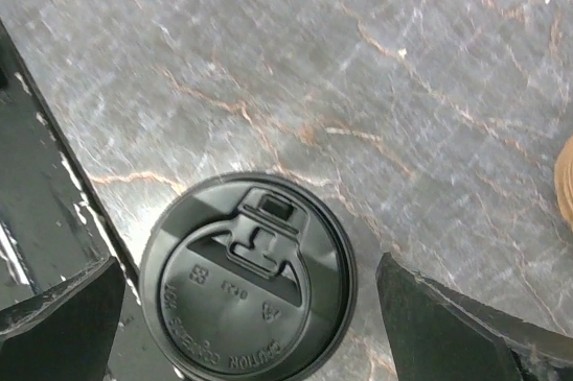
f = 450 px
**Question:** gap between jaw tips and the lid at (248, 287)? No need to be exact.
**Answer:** The gap from the gripper tips to the lid at (248, 287) is around 0.03 m.

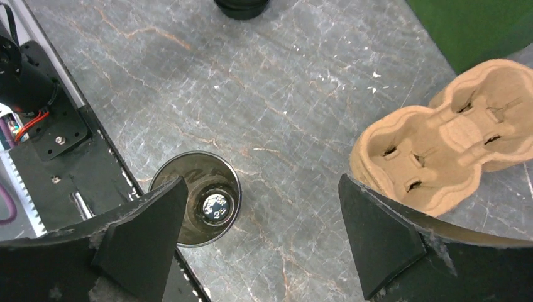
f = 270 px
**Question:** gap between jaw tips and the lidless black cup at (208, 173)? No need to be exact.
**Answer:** The gap from the gripper tips to the lidless black cup at (208, 173) is around 0.17 m.

